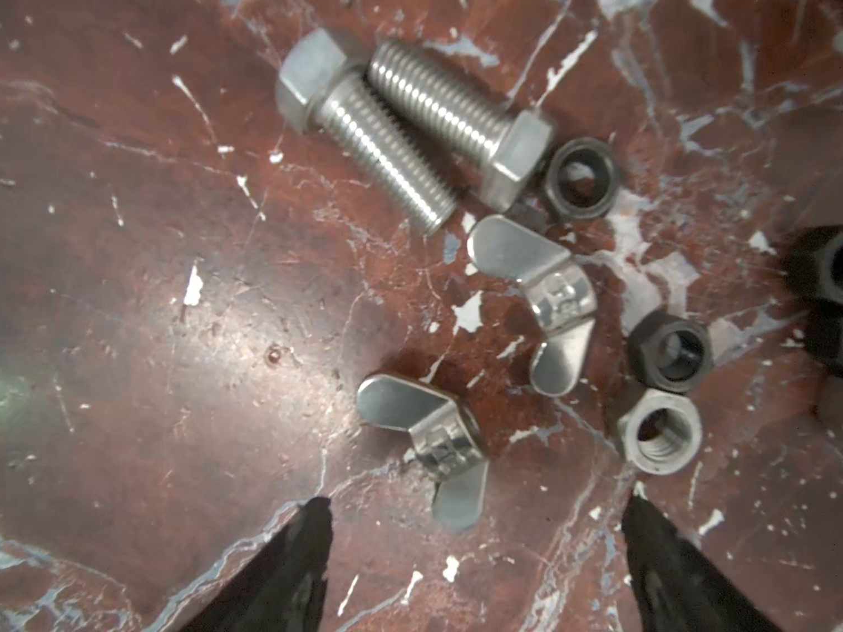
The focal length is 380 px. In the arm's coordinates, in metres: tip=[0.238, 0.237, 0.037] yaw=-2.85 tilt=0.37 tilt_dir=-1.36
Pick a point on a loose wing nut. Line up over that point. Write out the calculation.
Loose wing nut: pixel (432, 438)
Going straight down, the gripper lands at: (467, 481)
Gap right in the picture ≈ -0.010 m
Gap up in the picture ≈ 0.013 m
Picture right, in the arm's axes = (cos(yaw), sin(yaw)) = (cos(-2.85), sin(-2.85)) = (-0.958, -0.287)
Picture up, in the arm's axes = (-sin(yaw), cos(yaw)) = (0.287, -0.958)
Move = gap right × picture right + gap up × picture up = -0.010 × (-0.958, -0.287) + 0.013 × (0.287, -0.958) = (0.013, -0.010) m
Goal = tip + move = (0.238, 0.237) + (0.013, -0.010) = (0.251, 0.227) m
Length of the move = √(0.013² + (-0.010)²) = 0.016 m
Lined up to begin with (within 0.02 m)? 0.016 < 0.02, so yes
